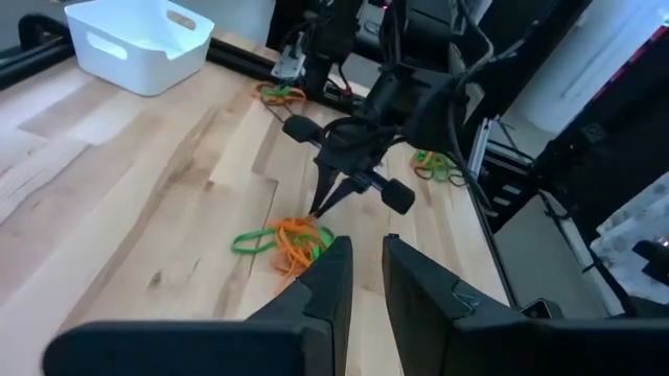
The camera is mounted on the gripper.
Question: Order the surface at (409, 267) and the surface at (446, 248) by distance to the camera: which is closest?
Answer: the surface at (409, 267)

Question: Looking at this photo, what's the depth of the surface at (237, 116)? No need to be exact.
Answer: 57 centimetres

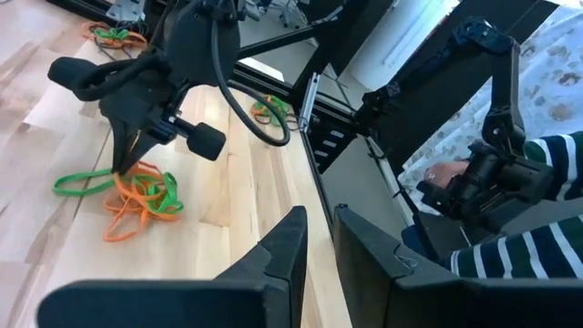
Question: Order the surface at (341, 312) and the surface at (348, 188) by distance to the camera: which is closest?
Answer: the surface at (341, 312)

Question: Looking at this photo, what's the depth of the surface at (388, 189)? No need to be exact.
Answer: 280 centimetres

